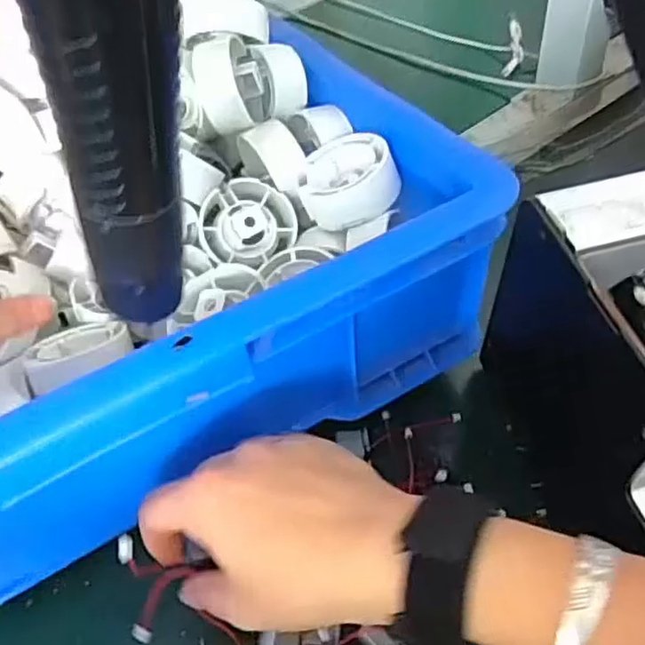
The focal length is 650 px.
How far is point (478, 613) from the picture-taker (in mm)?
206

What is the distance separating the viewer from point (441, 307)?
0.369 meters

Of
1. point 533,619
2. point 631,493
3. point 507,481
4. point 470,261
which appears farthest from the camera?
point 507,481

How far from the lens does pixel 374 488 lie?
0.248 meters

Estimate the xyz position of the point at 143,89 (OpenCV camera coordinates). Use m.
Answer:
(-0.049, -0.063, 0.178)

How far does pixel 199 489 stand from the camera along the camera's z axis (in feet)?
0.838

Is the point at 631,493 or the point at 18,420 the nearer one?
the point at 18,420

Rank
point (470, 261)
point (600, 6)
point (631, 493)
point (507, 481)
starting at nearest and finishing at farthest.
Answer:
point (631, 493) → point (470, 261) → point (507, 481) → point (600, 6)

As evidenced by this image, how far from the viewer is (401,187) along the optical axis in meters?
0.356

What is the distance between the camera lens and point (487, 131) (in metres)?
0.556

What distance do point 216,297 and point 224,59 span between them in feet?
0.491

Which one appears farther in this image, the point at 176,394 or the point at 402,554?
the point at 176,394

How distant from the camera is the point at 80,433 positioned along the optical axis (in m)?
0.250

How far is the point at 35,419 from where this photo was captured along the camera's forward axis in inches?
9.72

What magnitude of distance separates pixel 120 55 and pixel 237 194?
216 millimetres

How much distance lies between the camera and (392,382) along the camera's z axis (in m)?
0.368

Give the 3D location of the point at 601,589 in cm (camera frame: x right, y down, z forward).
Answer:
(8.7, 8.3, 20.3)

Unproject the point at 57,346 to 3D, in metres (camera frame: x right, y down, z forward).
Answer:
(-0.142, 0.013, 0.350)

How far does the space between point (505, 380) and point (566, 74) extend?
303 mm

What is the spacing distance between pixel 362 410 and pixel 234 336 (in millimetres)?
119

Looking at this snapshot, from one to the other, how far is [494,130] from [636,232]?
0.946 ft

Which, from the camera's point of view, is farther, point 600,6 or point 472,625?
point 600,6

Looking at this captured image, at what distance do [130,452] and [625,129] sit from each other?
484 mm
